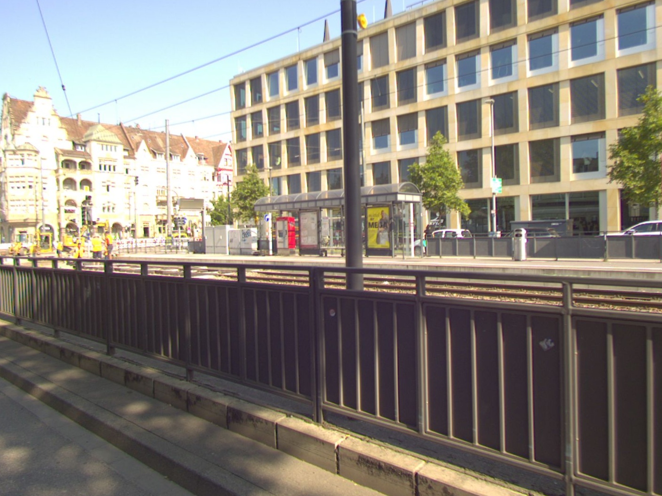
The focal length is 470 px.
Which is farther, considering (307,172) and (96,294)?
(307,172)

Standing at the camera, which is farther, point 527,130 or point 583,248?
point 527,130

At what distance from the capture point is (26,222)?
7183cm

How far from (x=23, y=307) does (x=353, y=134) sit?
578 cm

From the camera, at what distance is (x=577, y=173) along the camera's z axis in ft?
105

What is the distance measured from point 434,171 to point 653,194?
458 inches

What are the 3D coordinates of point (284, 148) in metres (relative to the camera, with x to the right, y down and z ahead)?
(-4.92, -10.28, 49.09)

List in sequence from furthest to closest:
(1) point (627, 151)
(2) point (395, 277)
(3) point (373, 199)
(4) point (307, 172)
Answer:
(4) point (307, 172)
(1) point (627, 151)
(3) point (373, 199)
(2) point (395, 277)

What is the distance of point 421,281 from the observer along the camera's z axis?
13501 mm

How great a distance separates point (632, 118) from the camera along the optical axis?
29.6m

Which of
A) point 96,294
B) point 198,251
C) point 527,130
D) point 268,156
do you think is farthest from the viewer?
point 268,156

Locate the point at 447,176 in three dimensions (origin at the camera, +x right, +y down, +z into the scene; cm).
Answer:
(761, -454, 3071)

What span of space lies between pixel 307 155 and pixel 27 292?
42.7 metres

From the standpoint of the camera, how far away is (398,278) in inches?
588

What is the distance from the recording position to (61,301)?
5.43 metres

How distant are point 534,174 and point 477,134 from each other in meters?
5.25

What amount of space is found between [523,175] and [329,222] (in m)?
18.6

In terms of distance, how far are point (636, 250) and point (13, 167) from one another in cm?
8299

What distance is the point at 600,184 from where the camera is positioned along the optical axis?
3081 centimetres

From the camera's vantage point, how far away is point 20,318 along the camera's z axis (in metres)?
6.35

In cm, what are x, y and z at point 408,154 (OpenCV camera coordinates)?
(657, -775, 3959)

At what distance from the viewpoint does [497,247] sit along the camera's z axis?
17.3m

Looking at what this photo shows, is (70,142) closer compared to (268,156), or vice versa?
(268,156)
